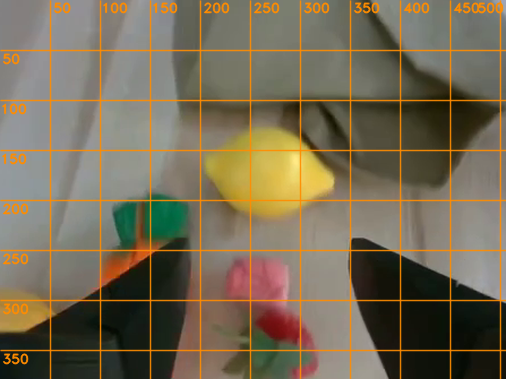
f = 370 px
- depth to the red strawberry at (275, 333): 15.0 centimetres
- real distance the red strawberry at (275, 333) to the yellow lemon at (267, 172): 6.8 centimetres
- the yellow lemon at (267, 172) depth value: 16.3 centimetres
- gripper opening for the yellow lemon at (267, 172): 4.6 centimetres
